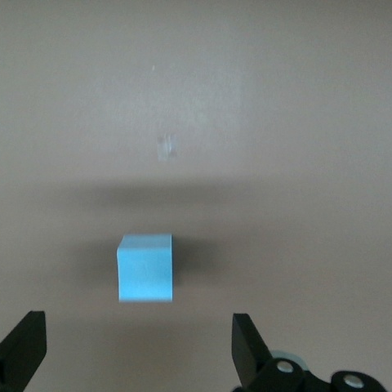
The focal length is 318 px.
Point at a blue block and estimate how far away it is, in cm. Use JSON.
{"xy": [145, 268], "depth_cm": 35.1}
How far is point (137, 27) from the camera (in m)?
0.358
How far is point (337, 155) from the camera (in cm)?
37.8
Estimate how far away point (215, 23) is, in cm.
35.5
